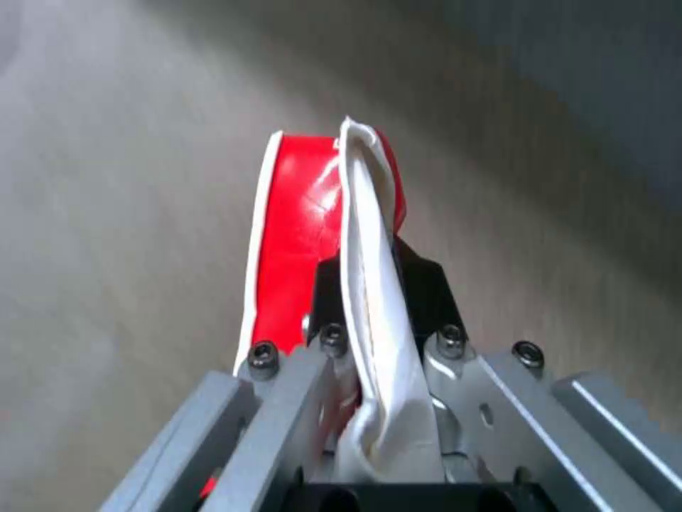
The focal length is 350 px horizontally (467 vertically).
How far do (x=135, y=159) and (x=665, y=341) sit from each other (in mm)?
608

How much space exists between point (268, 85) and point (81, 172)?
0.951 feet

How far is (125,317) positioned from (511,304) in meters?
0.395

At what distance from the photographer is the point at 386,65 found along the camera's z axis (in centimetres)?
46.2

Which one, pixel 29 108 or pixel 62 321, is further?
pixel 29 108

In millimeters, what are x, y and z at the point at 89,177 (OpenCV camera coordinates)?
(-365, -85, 493)

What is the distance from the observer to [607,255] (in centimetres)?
30.5

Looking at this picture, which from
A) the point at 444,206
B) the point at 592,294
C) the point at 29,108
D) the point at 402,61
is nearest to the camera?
the point at 592,294

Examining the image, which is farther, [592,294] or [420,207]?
[420,207]

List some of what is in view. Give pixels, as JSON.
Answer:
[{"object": "flattened cup", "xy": [305, 228]}]

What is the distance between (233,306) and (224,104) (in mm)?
257

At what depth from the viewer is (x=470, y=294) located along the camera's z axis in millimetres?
317

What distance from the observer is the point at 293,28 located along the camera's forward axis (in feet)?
1.792

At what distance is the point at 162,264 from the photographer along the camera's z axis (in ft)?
1.311

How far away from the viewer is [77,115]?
56.4 cm

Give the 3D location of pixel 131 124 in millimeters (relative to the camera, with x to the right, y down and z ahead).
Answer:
(-324, -151, 525)

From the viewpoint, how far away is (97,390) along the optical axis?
13.60 inches

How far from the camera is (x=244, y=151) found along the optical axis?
45.2cm
